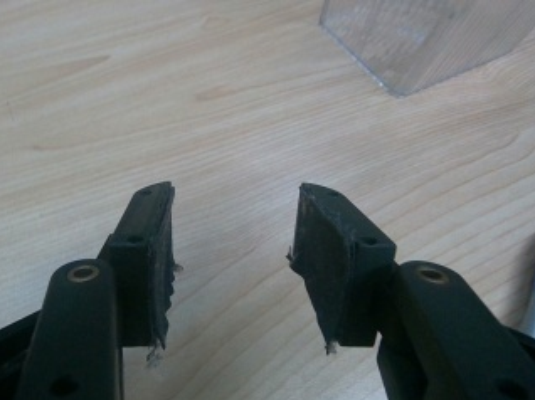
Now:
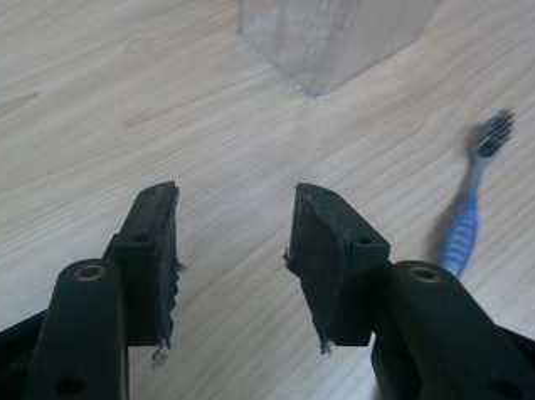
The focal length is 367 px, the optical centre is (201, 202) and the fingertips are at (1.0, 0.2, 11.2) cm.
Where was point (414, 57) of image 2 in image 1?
[507, 70]
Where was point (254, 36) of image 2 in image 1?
[337, 28]
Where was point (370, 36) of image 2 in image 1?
[465, 42]
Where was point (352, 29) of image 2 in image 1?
[446, 33]
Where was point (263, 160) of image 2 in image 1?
[339, 152]
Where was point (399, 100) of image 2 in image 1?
[490, 110]
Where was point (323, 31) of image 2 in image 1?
[411, 32]
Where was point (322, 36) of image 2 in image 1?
[408, 36]
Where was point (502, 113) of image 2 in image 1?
out of view
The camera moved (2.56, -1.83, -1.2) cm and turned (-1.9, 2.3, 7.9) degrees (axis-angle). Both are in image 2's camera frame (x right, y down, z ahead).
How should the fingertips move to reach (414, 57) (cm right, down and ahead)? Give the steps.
In image 1: (507, 70)
Lens distortion: small
Without the rotation = (507, 70) rotated by (1.9, -2.3, -7.9) degrees = (466, 21)
Shift in x = 466 - 414 = 52 px
Pixels from centre = 466 - 201 = 265 px
Depth = (focal length * move right - pixels from centre * move ahead) / shift = (367 * 2.56 - 265 * (-1.2)) / 52 = (939.52 - (-318)) / 52 = 1257.52 / 52 = 24.2 cm
Right of the camera ≈ 14.2 cm
Down from the camera ≈ -9.6 cm
Offset = (right, down, depth) - fingertips = (14.2, -9.6, 24.2) - (1.0, 0.2, 11.2) = (13.2, -9.8, 13.0) cm
Would closing now pinch that exact spot? no
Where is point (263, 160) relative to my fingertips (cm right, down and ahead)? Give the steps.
In image 1: (339, 152)
Lens distortion: small
Without the rotation = (339, 152) rotated by (1.9, -2.3, -7.9) degrees = (314, 123)
Shift in x = 314 - 263 = 51 px
Pixels from centre = 314 - 201 = 113 px
Depth = (focal length * move right - pixels from centre * move ahead) / shift = (367 * 2.56 - 113 * (-1.2)) / 51 = (939.52 - (-135.6)) / 51 = 1075.12 / 51 = 21.1 cm
Right of the camera = (x - centre x) * depth / focal length = (263 - 201) * 21.1 / 367 = 3.6 cm
Down from the camera = (y - centre y) * depth / focal length = (160 - 202) * 21.1 / 367 = -2.4 cm
Offset = (right, down, depth) - fingertips = (3.6, -2.4, 21.1) - (1.0, 0.2, 11.2) = (2.6, -2.6, 9.9) cm
Would closing now pinch that exact spot? no
